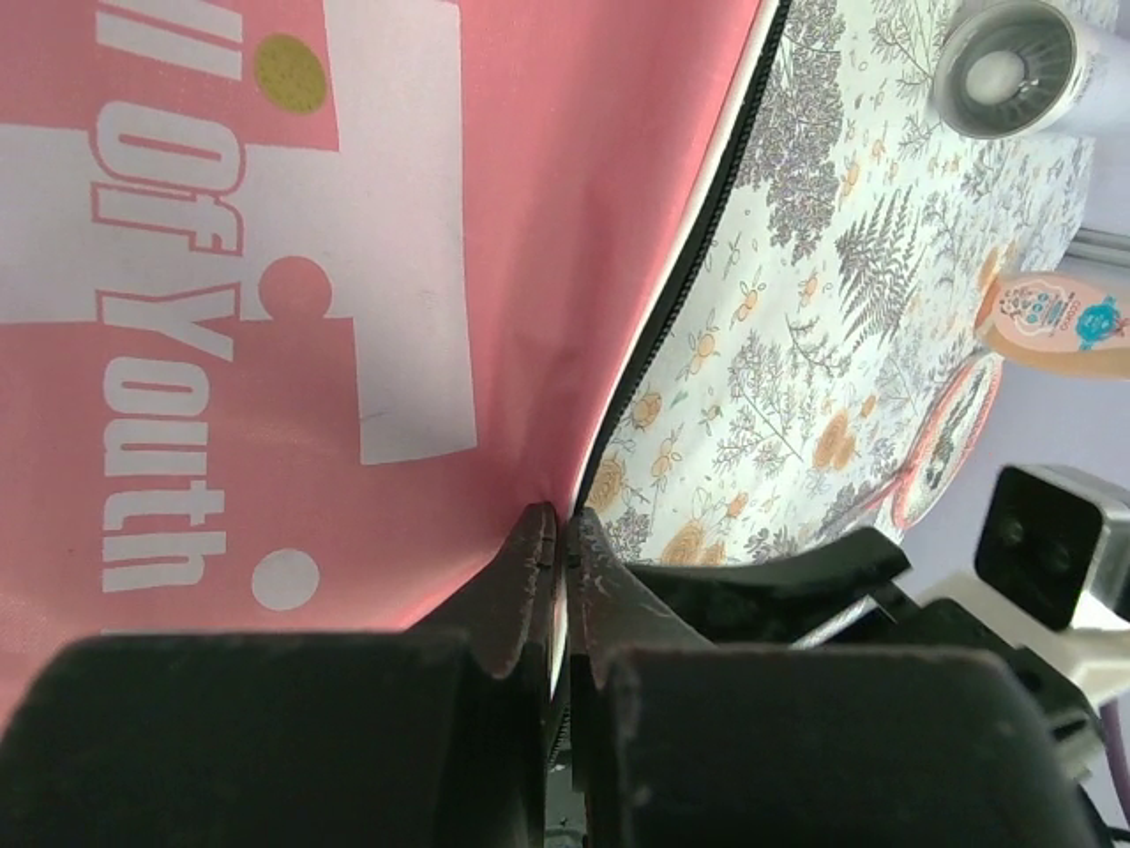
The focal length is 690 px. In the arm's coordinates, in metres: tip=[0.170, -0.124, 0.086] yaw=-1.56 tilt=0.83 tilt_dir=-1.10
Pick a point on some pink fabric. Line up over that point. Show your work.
Pink fabric: pixel (594, 98)
Where the gripper would land: (500, 481)
Gap right in the image ≈ 0.028 m
Gap up in the image ≈ 0.081 m
Image right, in the arm's axes = (cos(yaw), sin(yaw)) = (cos(-1.56), sin(-1.56)) = (0.011, -1.000)
Image up, in the arm's axes = (-sin(yaw), cos(yaw)) = (1.000, 0.011)
Move = gap right × image right + gap up × image up = 0.028 × (0.011, -1.000) + 0.081 × (1.000, 0.011) = (0.081, -0.027) m
Target = tip + move = (0.170, -0.124) + (0.081, -0.027) = (0.251, -0.151) m
Length of the move = √(0.081² + (-0.027)²) = 0.085 m
Lined up already (within 0.02 m)? 0.085 ≥ 0.02, so no
